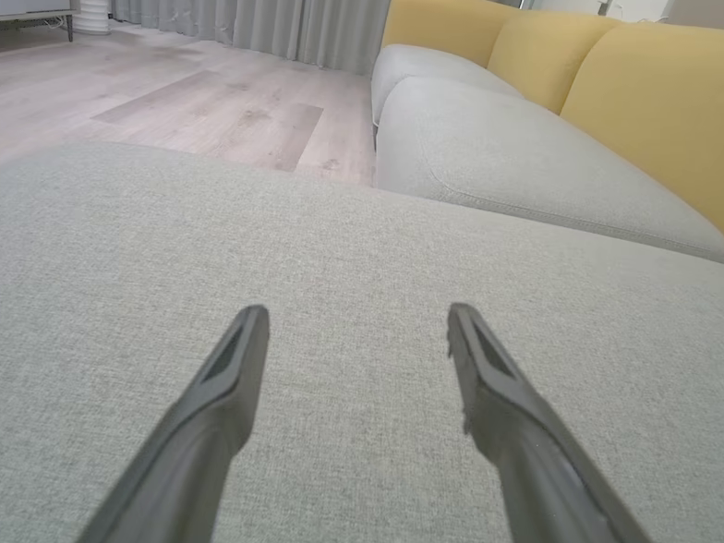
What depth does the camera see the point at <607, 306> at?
34.5cm
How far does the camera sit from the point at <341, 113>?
237.7cm
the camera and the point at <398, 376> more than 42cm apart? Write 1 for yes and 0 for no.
0
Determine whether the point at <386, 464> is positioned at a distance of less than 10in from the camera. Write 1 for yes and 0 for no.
1
